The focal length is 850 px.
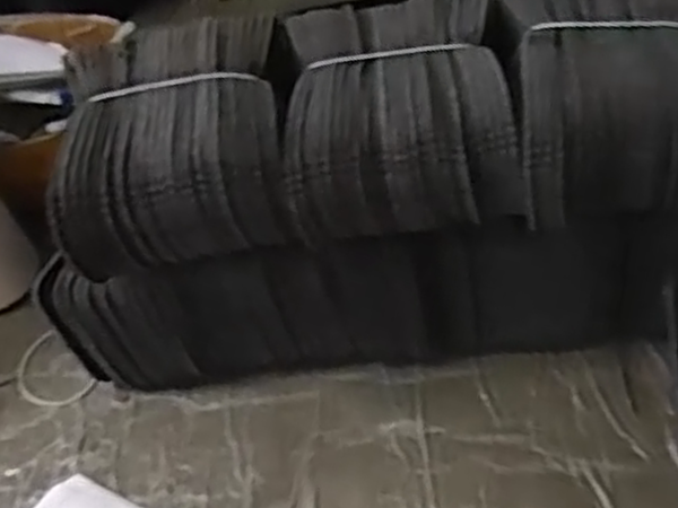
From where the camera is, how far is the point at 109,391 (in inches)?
21.35

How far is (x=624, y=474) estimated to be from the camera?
0.447 meters

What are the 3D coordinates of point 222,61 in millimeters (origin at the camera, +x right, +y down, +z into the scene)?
(-61, -103, 450)

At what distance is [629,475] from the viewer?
44.6 cm

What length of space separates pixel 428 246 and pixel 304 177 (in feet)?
0.272

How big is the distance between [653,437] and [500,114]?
0.665 feet

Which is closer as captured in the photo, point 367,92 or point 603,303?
point 367,92

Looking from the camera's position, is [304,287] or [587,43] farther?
[304,287]

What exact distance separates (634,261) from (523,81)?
0.125 metres

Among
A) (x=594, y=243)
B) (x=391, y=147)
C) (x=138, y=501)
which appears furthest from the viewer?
(x=138, y=501)

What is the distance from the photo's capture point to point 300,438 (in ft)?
1.640

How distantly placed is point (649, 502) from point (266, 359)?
230 mm

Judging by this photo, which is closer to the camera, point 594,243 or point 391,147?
point 391,147

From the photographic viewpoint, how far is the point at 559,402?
480 mm

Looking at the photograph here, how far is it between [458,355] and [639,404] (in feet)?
0.350

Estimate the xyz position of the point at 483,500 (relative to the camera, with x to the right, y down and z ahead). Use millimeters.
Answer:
(78, 131, 456)

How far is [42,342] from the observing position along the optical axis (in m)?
0.571

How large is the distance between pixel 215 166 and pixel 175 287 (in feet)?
0.295

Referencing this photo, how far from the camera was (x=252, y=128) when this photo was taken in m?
0.413

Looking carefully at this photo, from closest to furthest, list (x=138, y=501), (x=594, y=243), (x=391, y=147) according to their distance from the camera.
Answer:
1. (x=391, y=147)
2. (x=594, y=243)
3. (x=138, y=501)

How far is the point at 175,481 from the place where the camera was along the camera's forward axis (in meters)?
0.497

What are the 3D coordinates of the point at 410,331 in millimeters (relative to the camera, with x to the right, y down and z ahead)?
(42, 44, 491)

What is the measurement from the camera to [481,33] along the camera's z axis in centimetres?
43.2
